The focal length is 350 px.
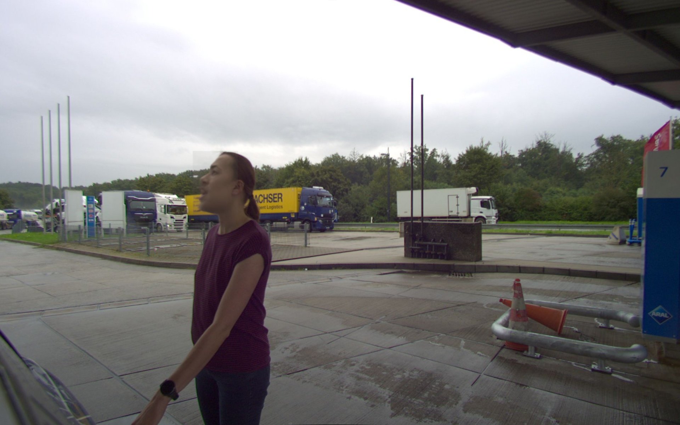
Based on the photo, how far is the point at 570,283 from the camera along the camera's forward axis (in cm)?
717

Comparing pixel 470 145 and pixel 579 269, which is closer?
pixel 579 269

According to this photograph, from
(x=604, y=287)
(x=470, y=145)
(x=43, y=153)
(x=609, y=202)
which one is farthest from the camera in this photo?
(x=470, y=145)

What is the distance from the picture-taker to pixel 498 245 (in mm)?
16548

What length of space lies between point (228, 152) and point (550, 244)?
1876 cm

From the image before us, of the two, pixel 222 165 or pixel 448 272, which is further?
pixel 448 272

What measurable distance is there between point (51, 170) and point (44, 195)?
3.17m

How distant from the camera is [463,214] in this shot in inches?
1398

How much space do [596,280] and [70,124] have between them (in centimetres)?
3112

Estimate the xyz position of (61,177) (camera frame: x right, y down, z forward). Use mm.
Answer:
(-20813, -2474, 26938)

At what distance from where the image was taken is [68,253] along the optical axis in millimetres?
16020

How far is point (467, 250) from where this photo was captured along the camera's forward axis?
31.6 feet

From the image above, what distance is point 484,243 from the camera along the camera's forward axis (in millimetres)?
9889

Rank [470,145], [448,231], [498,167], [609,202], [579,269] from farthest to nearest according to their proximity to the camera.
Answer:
[470,145] > [498,167] > [609,202] > [448,231] > [579,269]

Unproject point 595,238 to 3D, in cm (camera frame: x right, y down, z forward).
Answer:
(1491, 149, 2019)

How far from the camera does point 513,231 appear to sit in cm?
2509

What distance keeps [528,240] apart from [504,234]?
209 inches

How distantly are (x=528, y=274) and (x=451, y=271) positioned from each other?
176 cm

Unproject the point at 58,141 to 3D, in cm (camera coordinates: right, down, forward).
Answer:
(-2081, -508, 2663)

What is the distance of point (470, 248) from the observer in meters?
9.56

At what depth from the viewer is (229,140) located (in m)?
1.27

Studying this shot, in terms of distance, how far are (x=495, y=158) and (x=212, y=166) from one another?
47.9m
